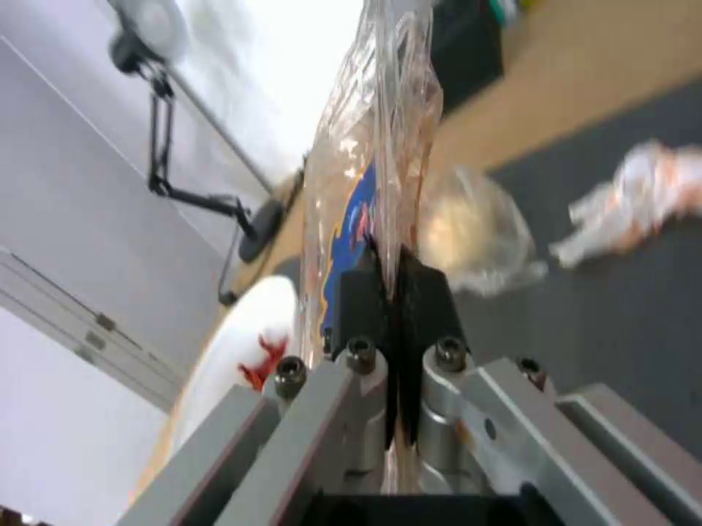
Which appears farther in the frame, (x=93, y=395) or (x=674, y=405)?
(x=93, y=395)

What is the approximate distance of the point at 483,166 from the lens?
47.7 centimetres

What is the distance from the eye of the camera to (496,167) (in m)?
0.461

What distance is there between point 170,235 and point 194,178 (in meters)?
0.238

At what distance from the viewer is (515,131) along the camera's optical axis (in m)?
0.471

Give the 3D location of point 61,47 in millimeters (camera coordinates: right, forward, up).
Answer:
(-787, 954, 438)

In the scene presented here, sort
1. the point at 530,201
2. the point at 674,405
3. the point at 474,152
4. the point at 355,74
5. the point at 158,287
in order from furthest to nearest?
the point at 158,287, the point at 474,152, the point at 530,201, the point at 674,405, the point at 355,74

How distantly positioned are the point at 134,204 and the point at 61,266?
0.841ft

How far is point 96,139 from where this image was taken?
3.747ft

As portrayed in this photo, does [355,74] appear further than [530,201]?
No

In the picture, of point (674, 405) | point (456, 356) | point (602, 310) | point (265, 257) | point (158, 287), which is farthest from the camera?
point (158, 287)

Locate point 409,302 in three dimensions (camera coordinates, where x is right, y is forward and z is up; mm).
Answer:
(18, 114, -9)

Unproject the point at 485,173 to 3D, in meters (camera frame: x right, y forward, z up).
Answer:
(0.174, 0.469, 0.089)

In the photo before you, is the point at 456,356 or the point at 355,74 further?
the point at 355,74

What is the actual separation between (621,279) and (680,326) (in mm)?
47

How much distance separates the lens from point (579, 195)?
0.352m

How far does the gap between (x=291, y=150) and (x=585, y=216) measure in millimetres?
755

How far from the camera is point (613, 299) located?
0.921 ft

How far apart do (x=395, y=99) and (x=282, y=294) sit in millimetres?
364

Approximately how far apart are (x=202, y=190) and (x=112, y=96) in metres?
0.300

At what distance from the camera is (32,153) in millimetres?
1016

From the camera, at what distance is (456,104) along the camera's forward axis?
1.803ft

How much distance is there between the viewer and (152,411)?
1127 millimetres
